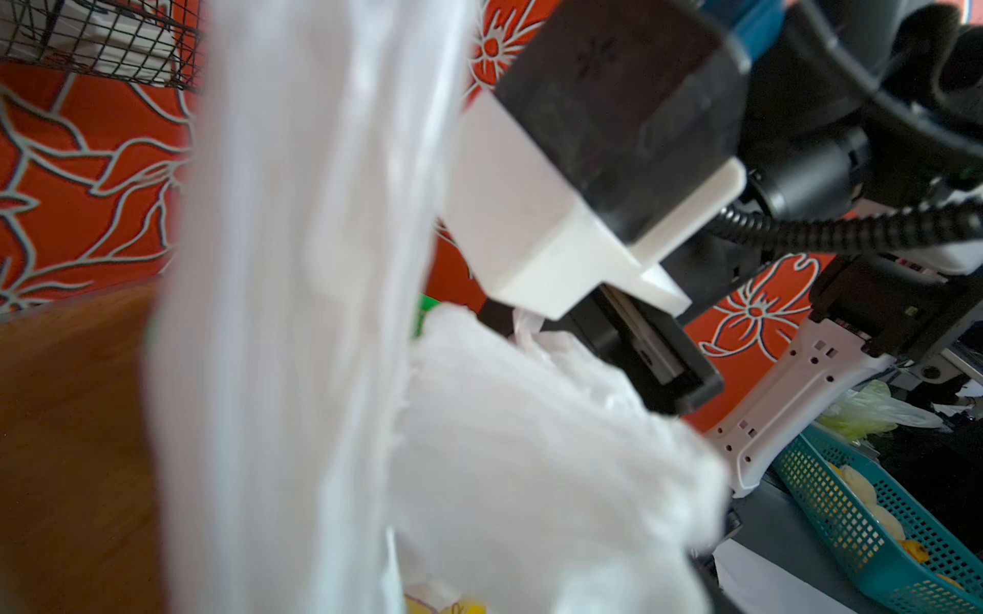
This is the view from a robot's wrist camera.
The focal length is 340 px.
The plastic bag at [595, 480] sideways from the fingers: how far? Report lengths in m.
right: 0.019 m
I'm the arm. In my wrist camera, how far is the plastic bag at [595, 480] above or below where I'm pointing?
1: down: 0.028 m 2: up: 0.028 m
2: up: 0.028 m
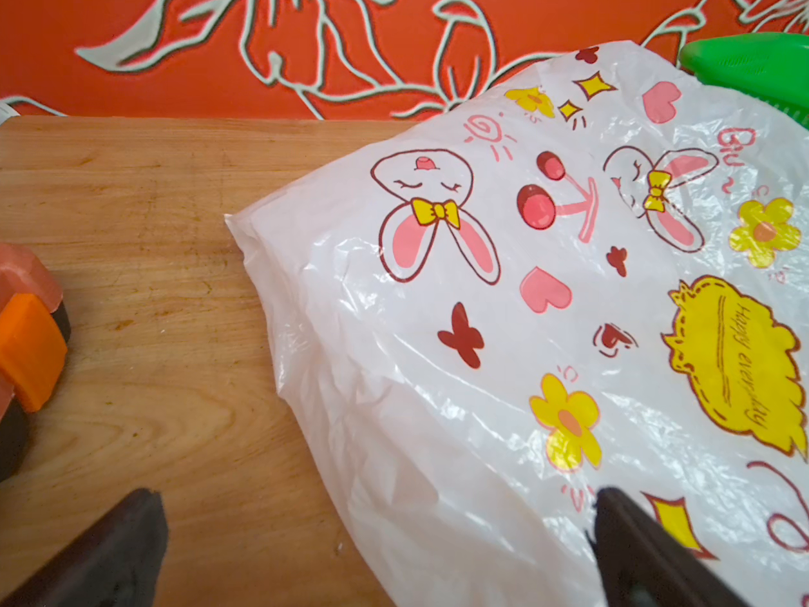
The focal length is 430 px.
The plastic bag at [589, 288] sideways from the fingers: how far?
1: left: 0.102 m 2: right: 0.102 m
2: right: 0.102 m
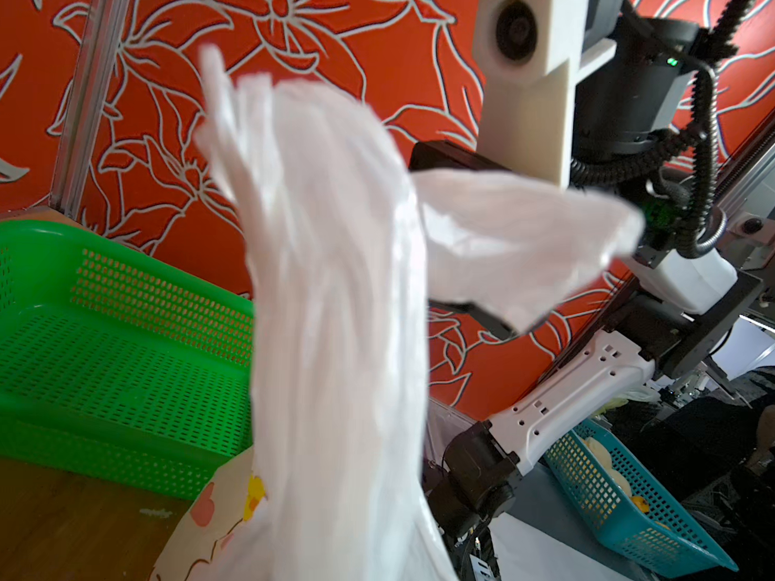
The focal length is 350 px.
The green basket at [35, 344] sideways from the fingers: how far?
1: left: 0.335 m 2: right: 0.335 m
1: left: 0.335 m
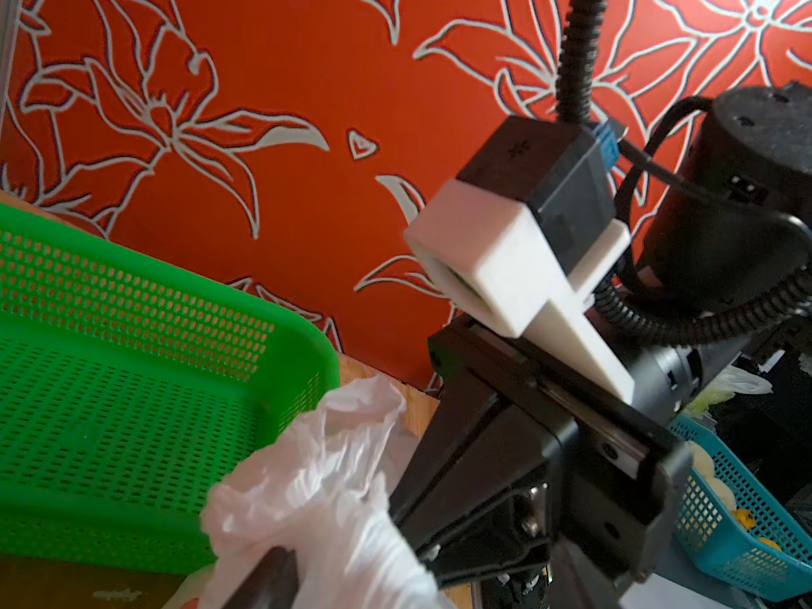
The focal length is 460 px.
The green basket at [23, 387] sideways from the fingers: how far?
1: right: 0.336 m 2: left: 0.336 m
2: left: 0.336 m
